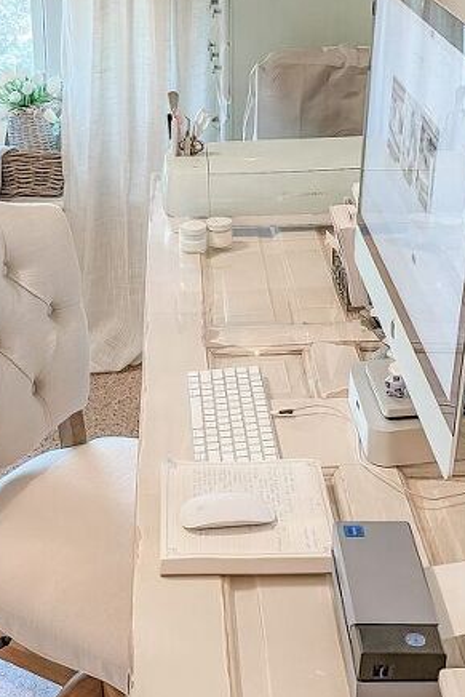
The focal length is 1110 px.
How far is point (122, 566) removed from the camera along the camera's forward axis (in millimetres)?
1590

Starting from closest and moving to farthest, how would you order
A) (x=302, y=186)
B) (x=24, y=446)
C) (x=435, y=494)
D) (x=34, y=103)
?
(x=435, y=494) < (x=24, y=446) < (x=302, y=186) < (x=34, y=103)

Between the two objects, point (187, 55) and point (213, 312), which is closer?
point (213, 312)

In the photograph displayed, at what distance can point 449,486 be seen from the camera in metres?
1.34

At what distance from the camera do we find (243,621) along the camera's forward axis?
111 cm

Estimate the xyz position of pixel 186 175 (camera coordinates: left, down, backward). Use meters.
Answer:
(0.09, -0.33, -2.11)

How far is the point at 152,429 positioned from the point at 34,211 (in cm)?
51

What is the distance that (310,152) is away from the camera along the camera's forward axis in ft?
7.13

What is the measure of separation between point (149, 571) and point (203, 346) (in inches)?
22.4

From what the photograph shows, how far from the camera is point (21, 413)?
177 cm

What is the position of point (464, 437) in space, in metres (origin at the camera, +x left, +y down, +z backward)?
(-0.29, 0.11, -1.38)

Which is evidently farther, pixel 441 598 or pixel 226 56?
pixel 226 56

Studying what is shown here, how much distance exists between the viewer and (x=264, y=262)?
2.00 m

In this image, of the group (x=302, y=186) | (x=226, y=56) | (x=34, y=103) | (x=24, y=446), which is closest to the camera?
(x=24, y=446)

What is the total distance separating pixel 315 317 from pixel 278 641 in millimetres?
800

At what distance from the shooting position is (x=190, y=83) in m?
3.05

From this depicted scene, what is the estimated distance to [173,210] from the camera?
215cm

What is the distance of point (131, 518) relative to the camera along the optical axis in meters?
1.70

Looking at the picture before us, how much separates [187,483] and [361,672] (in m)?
0.40

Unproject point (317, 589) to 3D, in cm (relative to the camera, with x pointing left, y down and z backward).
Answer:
(-9, 25, -116)

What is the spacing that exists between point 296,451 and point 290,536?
0.22 m

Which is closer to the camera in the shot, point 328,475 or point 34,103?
point 328,475

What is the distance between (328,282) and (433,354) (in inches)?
29.1
